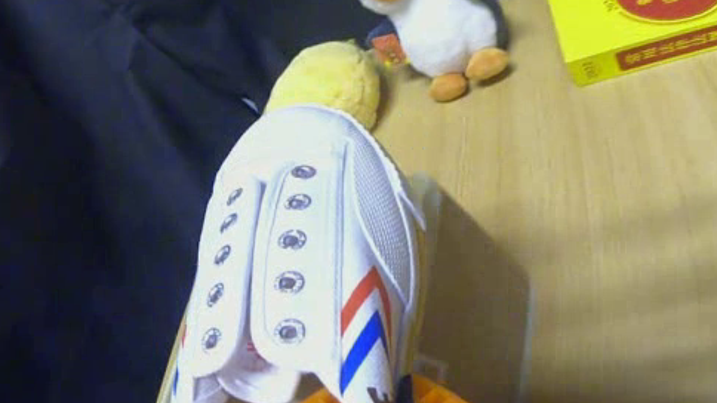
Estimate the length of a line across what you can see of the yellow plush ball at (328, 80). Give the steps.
Real size ≈ 12.8 cm
Opposite edges: (282, 73), (382, 90)
Size in the image = √((382 − 282)² + (90 − 73)²) = 101 px
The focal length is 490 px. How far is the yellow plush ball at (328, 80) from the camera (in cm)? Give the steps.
Depth = focal length × real size / size in the image = 490 × 12.8 / 101 = 62.1 cm
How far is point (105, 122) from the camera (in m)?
0.934
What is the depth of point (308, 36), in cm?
94.3
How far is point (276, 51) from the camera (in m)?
1.009
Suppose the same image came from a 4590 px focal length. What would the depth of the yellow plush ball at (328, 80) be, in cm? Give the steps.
Depth = focal length × real size / size in the image = 4590 × 12.8 / 101 = 581.7 cm
